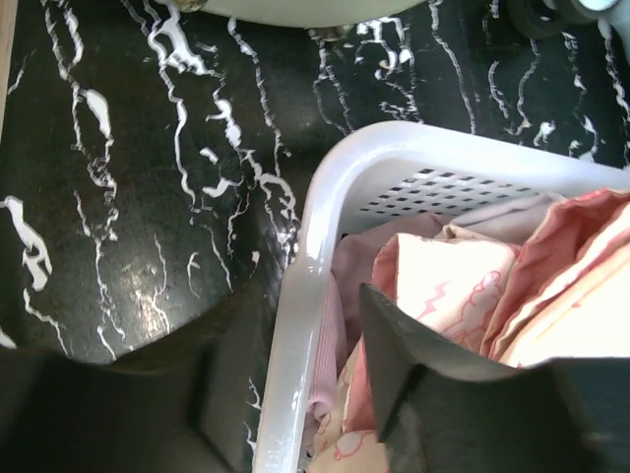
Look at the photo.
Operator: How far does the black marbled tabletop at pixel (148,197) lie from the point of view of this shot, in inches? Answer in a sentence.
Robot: From the viewpoint of this photo, the black marbled tabletop at pixel (148,197) is 8.9 inches away.
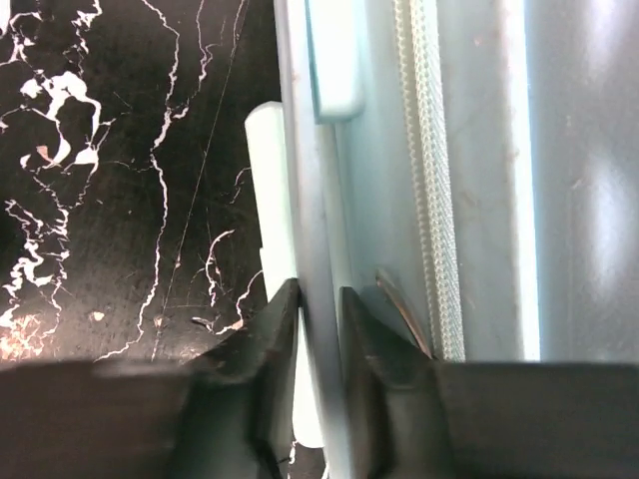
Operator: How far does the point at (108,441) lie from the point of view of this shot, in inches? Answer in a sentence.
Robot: From the viewpoint of this photo, the point at (108,441) is 1.2 inches away.
